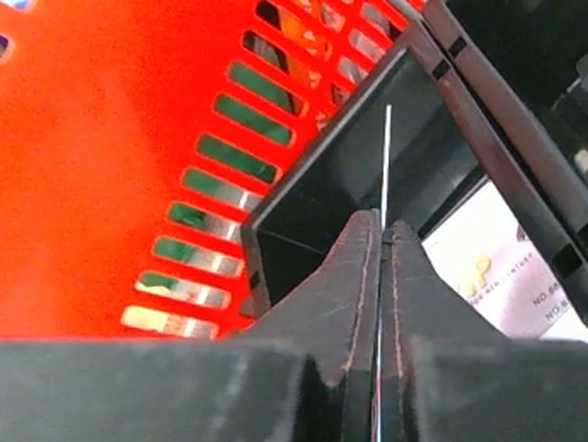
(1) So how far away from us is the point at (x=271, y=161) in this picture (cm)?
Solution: 29.5 centimeters
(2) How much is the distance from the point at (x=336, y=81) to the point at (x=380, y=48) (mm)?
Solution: 32 millimeters
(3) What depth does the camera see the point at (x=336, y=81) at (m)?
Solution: 0.304 meters
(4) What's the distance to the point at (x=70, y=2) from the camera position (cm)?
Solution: 23.4 centimeters
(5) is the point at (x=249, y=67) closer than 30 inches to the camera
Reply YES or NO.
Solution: YES
